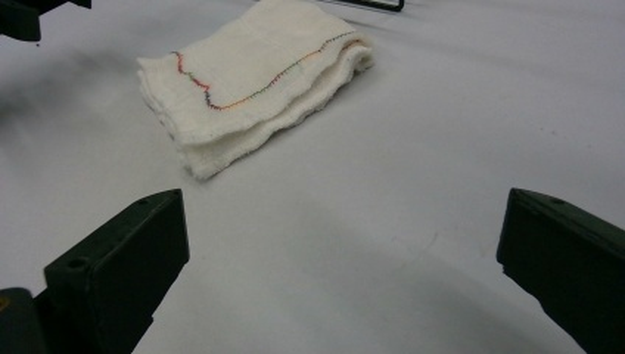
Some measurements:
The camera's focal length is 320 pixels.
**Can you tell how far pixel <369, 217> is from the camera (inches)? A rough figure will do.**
6 inches

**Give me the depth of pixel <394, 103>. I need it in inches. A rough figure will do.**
7 inches

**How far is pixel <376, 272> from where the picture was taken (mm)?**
132 millimeters

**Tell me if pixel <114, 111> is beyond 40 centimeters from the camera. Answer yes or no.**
no

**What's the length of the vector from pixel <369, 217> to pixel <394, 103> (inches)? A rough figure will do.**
3 inches

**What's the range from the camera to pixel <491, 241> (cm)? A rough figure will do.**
13 centimeters

